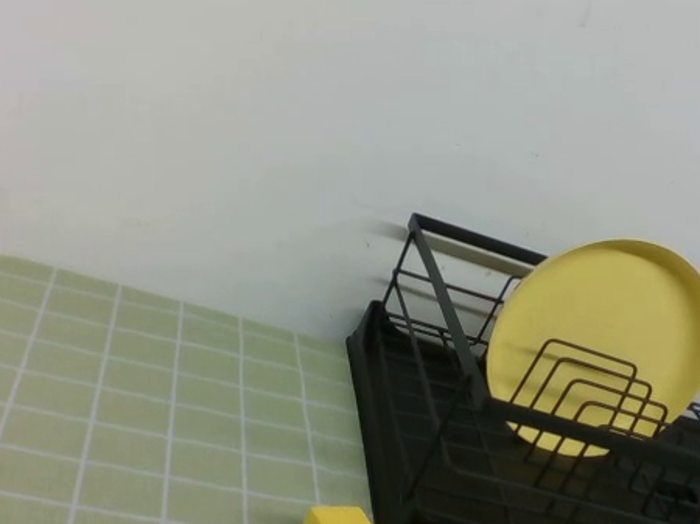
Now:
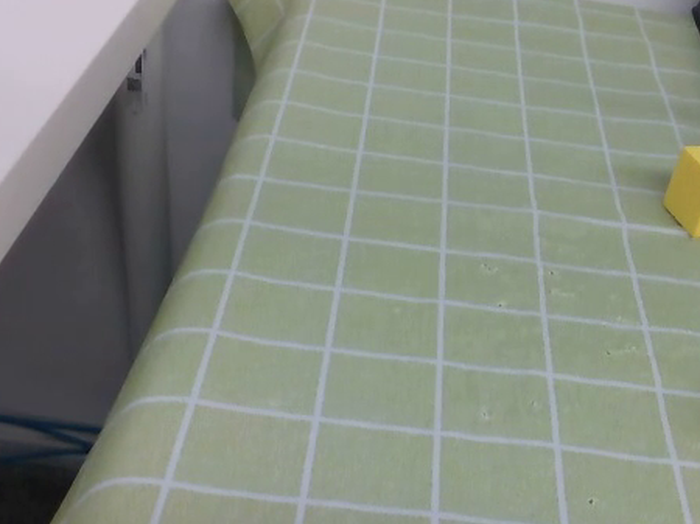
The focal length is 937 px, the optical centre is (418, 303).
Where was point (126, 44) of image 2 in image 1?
out of view
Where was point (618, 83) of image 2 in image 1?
[267, 415]
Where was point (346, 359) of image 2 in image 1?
out of view
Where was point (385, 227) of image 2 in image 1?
out of view
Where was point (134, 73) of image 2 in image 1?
out of view
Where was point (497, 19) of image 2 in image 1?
[159, 335]
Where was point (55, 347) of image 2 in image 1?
out of view
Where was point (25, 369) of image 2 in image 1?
out of view
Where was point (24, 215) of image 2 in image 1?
out of view
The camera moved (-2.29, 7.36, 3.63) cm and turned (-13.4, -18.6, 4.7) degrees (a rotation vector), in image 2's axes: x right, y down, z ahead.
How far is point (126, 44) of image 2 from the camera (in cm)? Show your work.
Match in image 1: out of view, so can't triangulate
Estimated depth ≈ 60.9 cm
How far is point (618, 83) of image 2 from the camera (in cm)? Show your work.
Match in image 1: (267, 415)
Lens distortion: small
With the camera's turn undone = (267, 415) rotated by (13.4, 18.6, -4.7) degrees = (576, 192)
Shift in y = 192 - 83 = 109 px
Pixels from centre = 192 - 303 = -111 px
Depth = (focal length · move down - pixels from centre · move ahead) / shift = (937 · 7.36 - (-111) · 3.63) / 109 = (6896.32 - (-402.93)) / 109 = 7299.25 / 109 = 67.0 cm
